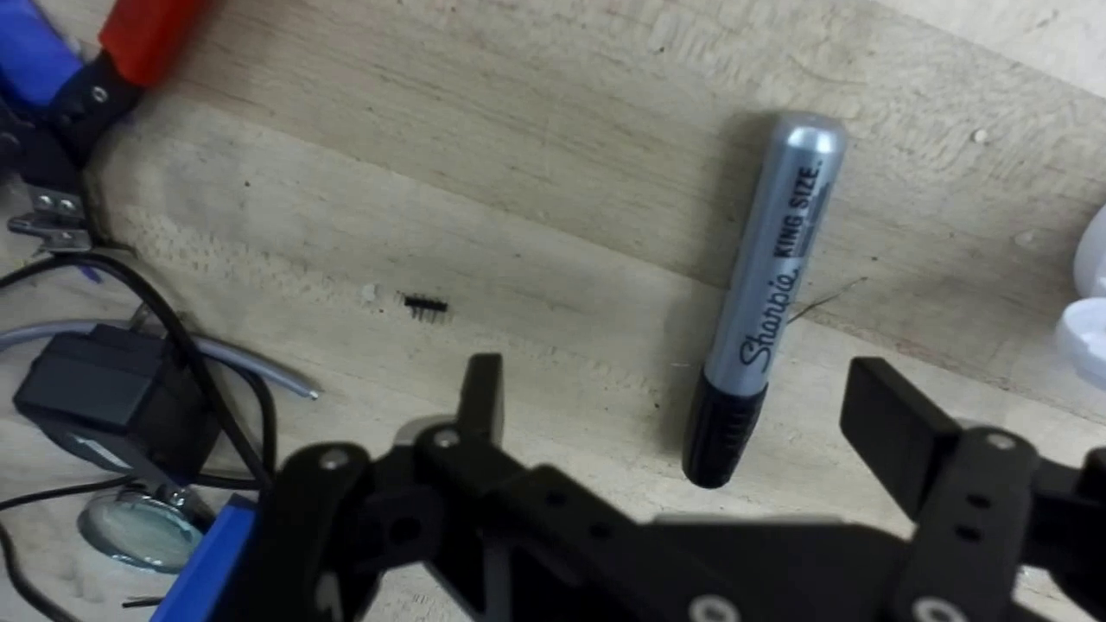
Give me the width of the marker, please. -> 0.018m
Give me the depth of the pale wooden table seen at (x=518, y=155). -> 0.194m
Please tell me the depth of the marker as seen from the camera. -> 0.188m
